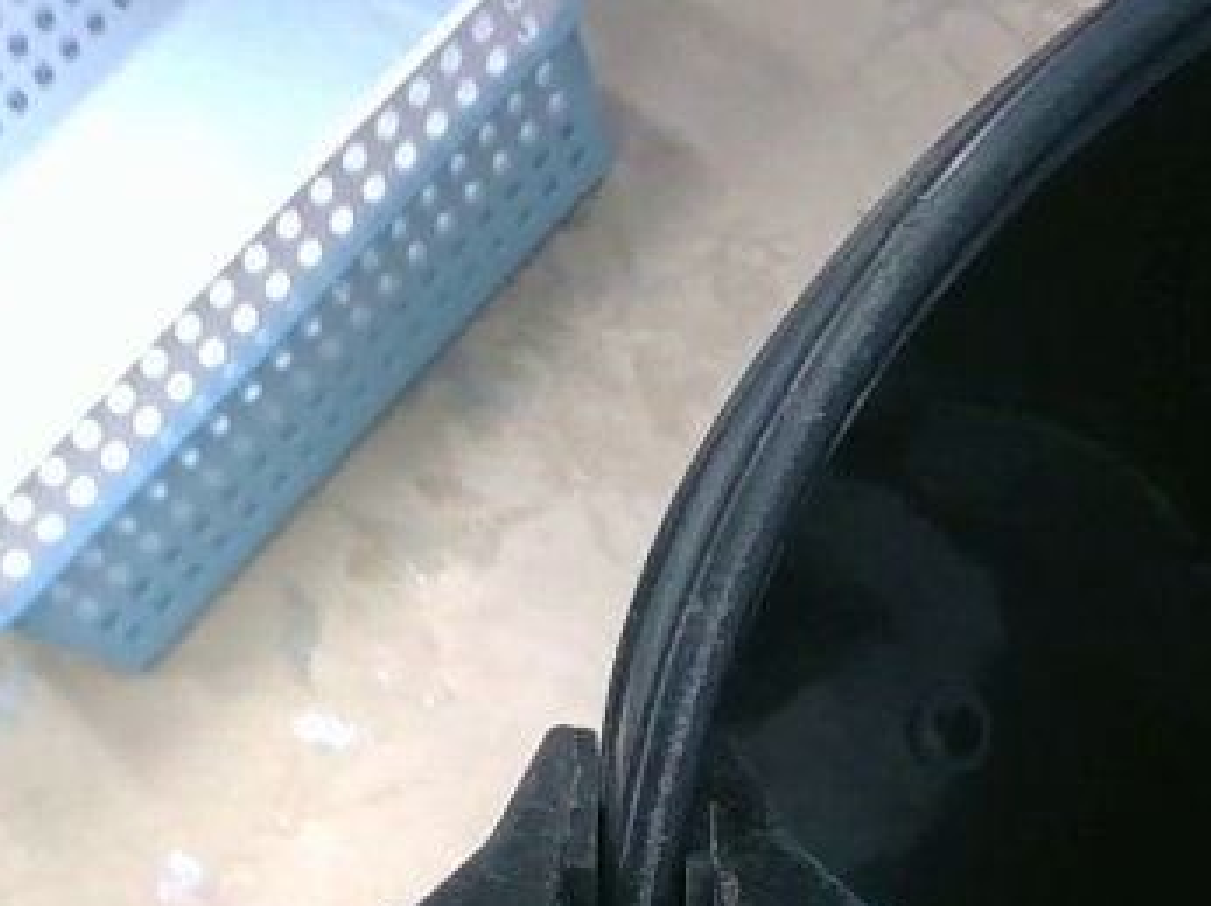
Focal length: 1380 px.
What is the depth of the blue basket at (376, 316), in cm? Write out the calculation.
Real span ~ 27.3 cm
Edge pixels: (34, 635), (603, 112)
Span in the image = sqrt((603 - 34)**2 + (635 - 112)**2) = 773 px
Distance from the camera = focal length * real span / span in the image = 1380 * 27.3 / 773 = 48.7 cm
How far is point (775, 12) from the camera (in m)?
0.55
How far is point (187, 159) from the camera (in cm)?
55.3
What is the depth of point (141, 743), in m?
0.50
